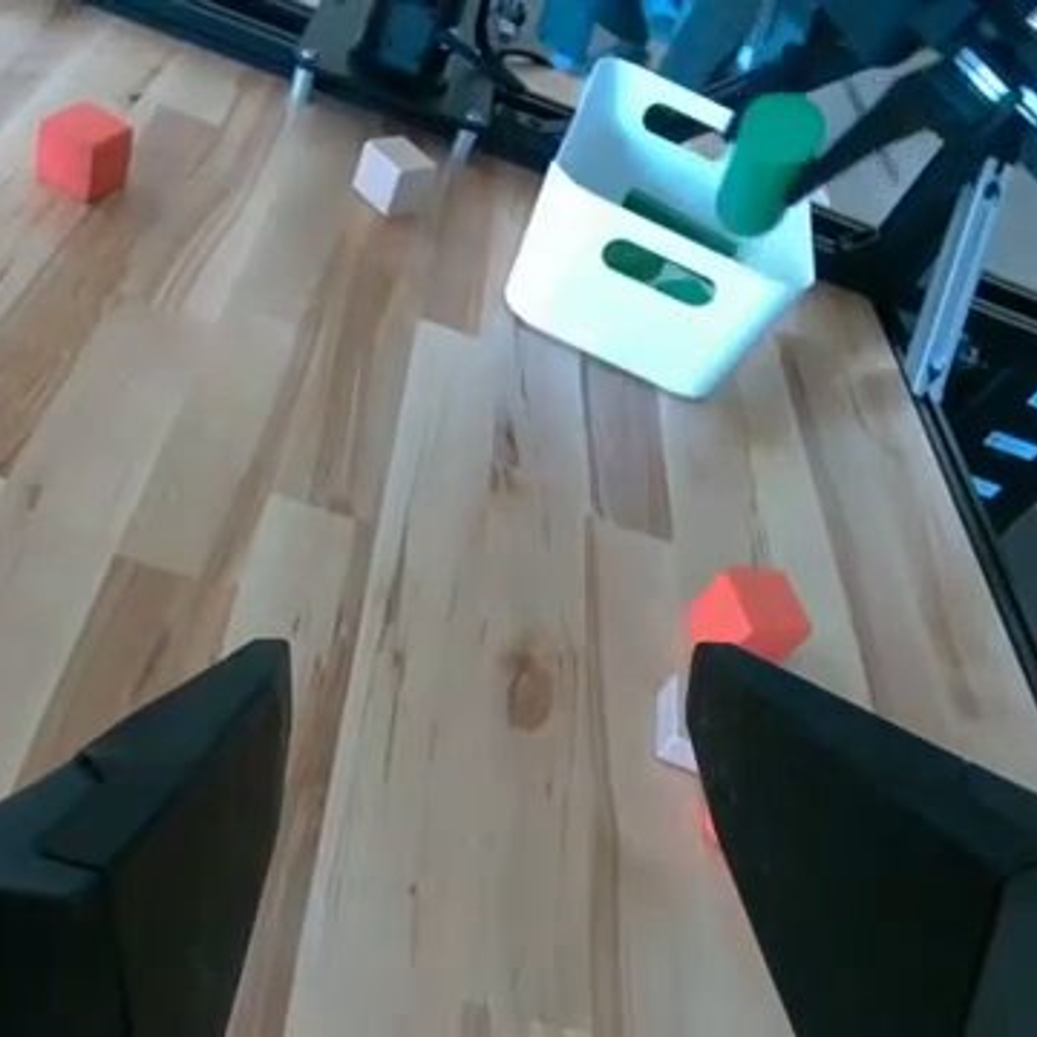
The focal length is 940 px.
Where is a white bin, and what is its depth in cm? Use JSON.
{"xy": [675, 341], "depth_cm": 47.0}
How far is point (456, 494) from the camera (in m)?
0.393
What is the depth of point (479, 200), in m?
0.567
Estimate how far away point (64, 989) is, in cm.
5.3
